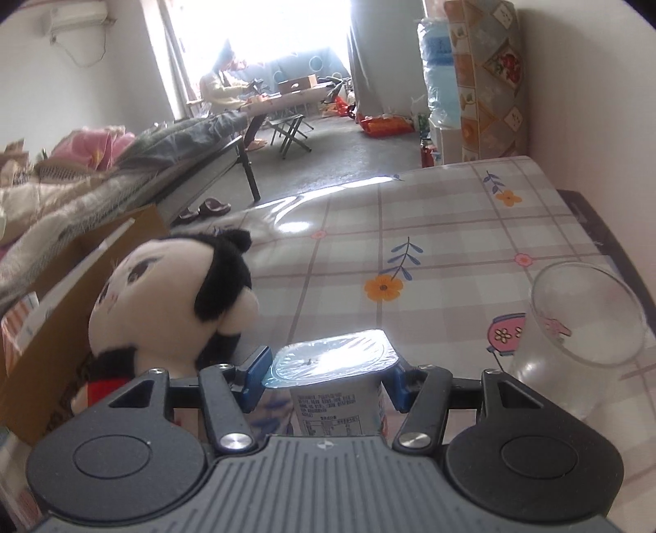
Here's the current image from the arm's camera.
Depth of the box wall at (106, 258) from the viewer? In centimeters, please. Number only. -> 25.3
Depth of the spot at (185, 80) from the viewer? In centimeters, please. Number only. -> 256.7
Depth of the spot at (89, 205) from the viewer? In centimeters, please. Number only. -> 60.3
Depth of the spot at (560, 220) from the viewer? In centimeters, please. Number only. -> 28.2
Depth of the spot at (212, 296) from the viewer? In centimeters, please. Number only. -> 18.4
